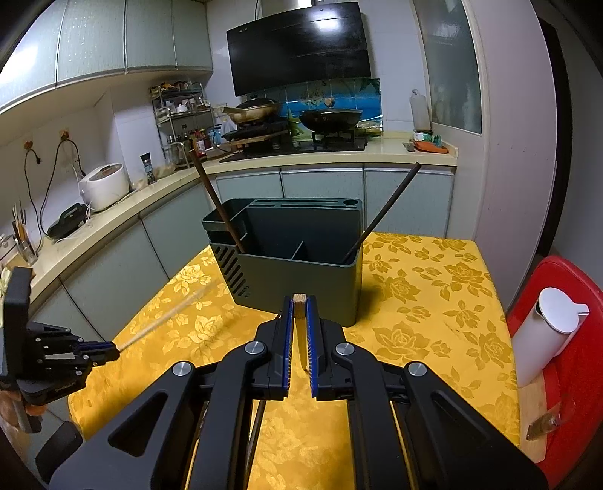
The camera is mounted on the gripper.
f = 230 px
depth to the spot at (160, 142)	1.185 m
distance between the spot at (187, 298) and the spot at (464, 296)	0.513 m
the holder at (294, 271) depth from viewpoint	0.289 m
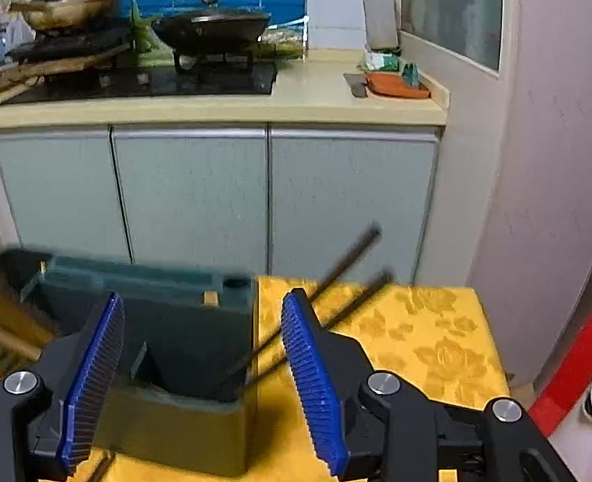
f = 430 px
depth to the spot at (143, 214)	1.014 m
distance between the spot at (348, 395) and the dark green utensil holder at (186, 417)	0.211 m
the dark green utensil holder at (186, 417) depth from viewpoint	0.260 m
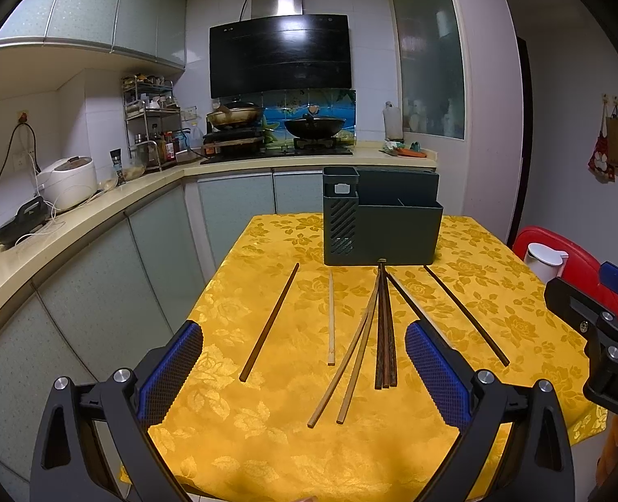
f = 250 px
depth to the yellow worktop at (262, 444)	0.177 m
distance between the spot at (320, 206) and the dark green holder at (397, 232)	0.759 m
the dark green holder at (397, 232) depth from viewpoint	0.414 m
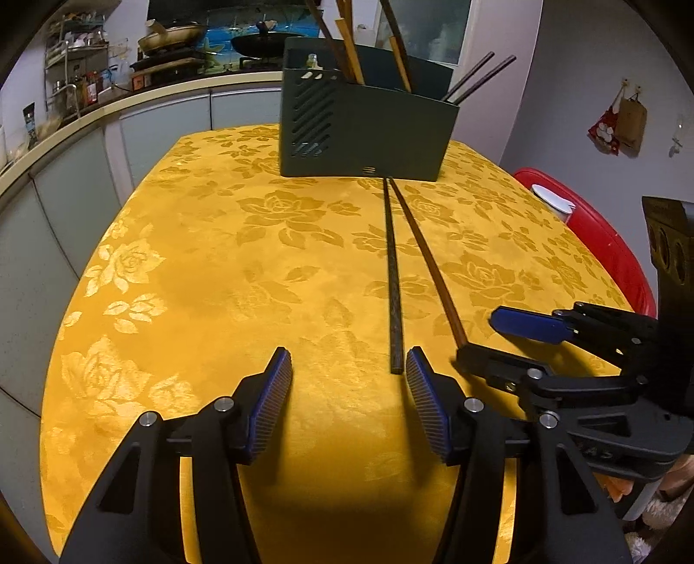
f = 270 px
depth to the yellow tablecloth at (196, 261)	0.176 m
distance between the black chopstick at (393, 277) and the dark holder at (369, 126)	0.183 m
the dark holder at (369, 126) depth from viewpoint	0.256 m
